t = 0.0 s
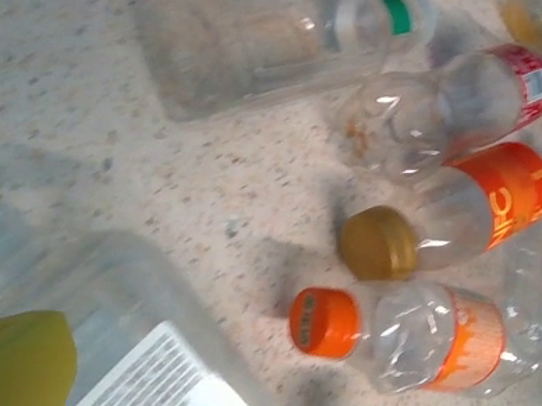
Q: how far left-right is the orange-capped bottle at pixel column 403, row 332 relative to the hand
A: 29mm to the right
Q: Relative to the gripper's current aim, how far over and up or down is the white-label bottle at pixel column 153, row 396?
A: 57mm to the left / 71mm down
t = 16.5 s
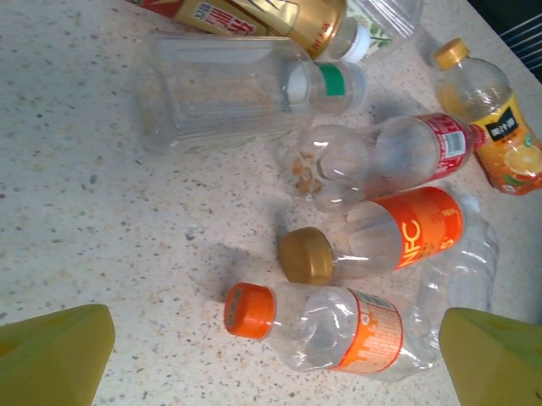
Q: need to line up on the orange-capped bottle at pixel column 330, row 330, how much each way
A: 33mm to the right / 82mm down
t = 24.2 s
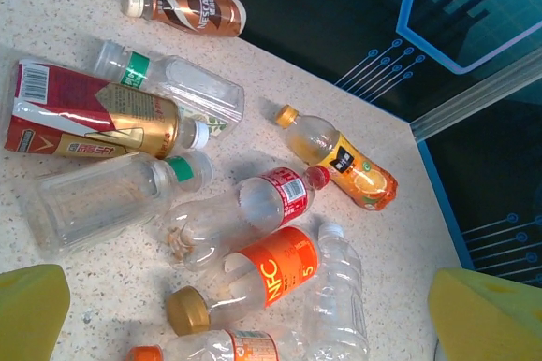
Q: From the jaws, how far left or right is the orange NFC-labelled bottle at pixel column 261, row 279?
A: 13mm to the right
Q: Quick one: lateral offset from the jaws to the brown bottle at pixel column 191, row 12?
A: 75mm to the left
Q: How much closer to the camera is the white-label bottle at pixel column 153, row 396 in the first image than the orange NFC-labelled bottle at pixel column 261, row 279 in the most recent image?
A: 155mm
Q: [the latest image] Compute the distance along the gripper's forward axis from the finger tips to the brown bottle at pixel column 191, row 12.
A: 433mm
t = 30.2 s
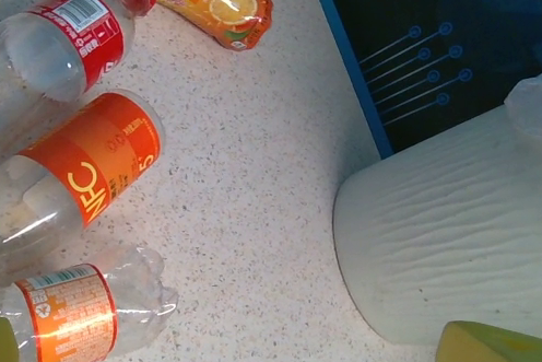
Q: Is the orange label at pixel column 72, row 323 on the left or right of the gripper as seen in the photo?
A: Left
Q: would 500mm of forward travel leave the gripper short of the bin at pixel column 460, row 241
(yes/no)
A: No
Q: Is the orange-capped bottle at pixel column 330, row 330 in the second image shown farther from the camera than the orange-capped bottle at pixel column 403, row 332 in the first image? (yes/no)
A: No
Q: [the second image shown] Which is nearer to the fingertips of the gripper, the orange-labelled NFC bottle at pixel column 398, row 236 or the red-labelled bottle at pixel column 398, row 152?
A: The orange-labelled NFC bottle
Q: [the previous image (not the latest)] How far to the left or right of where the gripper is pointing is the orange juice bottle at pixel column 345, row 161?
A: 134mm to the right
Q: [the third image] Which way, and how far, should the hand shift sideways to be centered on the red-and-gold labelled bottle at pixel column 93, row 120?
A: 125mm to the left
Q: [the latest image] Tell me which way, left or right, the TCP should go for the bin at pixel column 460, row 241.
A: Right
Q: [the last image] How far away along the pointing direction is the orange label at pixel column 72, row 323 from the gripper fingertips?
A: 85mm
